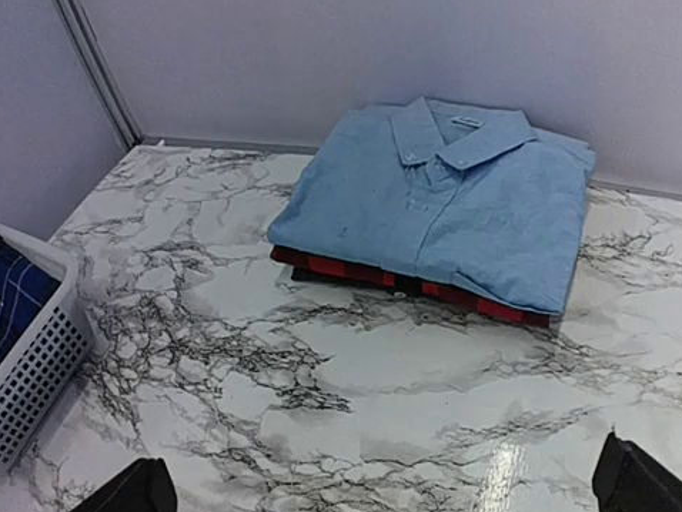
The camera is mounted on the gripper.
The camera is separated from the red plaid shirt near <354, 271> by 17.4 inches.
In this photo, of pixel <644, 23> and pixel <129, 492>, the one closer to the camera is pixel <129, 492>.
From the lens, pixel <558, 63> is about 17.4 inches away.
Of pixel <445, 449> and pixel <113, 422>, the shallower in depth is pixel <445, 449>.
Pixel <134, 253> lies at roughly 23.5 inches from the camera.
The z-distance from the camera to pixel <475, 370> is 15.4 inches.
